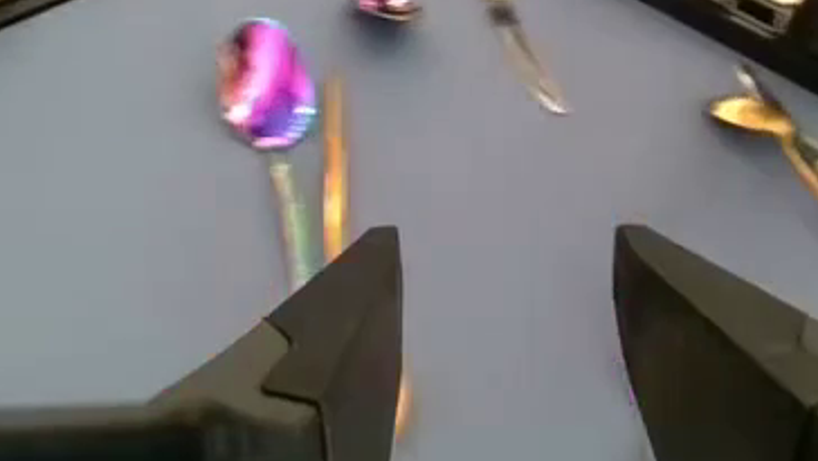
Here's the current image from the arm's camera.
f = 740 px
Query: What's the distance between the gripper's fingertips and the iridescent spoon located at column 264, row 82? (Unit: cm) Format: JSON
Result: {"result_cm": 24.8}
